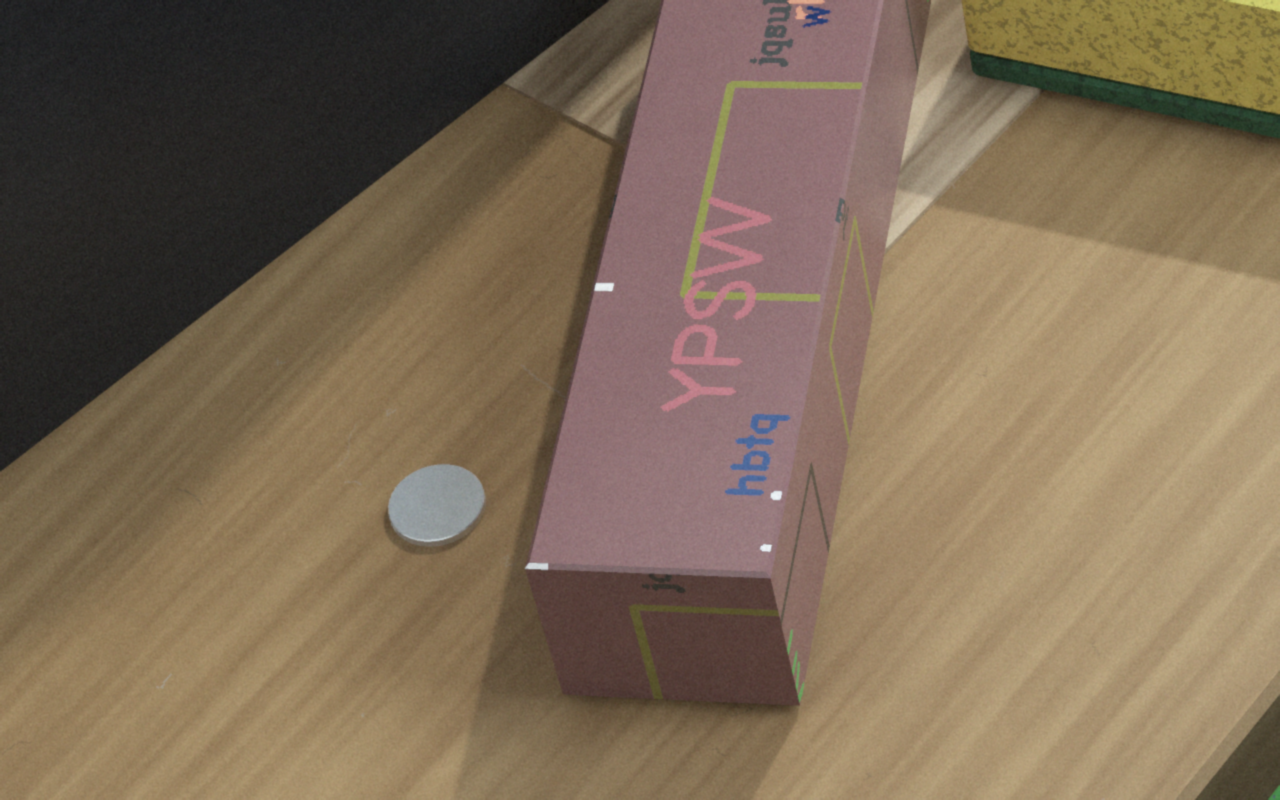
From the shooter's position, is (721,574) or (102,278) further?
(102,278)

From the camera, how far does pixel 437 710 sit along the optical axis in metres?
0.792

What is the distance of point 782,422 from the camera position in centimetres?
77.0

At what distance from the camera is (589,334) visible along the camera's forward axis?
2.594ft

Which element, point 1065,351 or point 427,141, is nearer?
point 1065,351

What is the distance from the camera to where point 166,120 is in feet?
2.717

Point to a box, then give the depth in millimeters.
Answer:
(725, 350), 783 millimeters

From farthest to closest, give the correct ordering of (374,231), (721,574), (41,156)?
(374,231), (41,156), (721,574)

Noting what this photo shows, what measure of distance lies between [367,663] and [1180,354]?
6.41 inches

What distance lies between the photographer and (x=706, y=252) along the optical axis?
2.621ft

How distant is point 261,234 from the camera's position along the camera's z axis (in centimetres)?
86.4

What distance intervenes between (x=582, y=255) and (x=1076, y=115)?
0.102 meters

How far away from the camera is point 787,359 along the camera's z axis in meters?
0.779

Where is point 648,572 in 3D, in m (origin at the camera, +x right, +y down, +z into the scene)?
(0.001, 0.030, 0.754)

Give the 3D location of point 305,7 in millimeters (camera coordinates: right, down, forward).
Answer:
(-65, -76, 839)

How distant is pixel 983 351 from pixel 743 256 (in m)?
0.057

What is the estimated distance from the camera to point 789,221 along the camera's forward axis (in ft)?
2.627

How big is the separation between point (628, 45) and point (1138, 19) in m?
0.113
